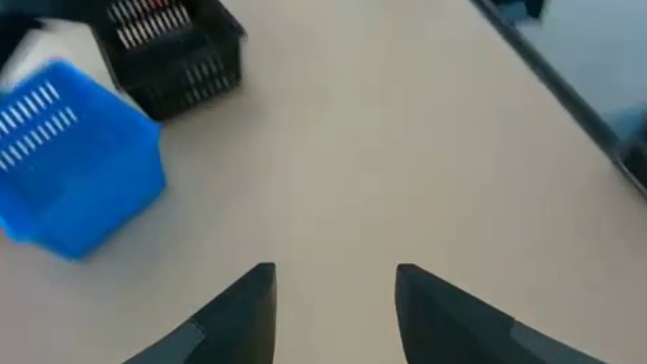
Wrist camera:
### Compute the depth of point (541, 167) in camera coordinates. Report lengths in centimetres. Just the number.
32.8

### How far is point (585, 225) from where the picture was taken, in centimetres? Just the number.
29.6

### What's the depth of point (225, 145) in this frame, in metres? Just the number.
0.365

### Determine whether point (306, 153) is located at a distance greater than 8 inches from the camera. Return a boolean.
true

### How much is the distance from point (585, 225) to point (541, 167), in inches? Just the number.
2.0

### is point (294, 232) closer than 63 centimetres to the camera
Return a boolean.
true

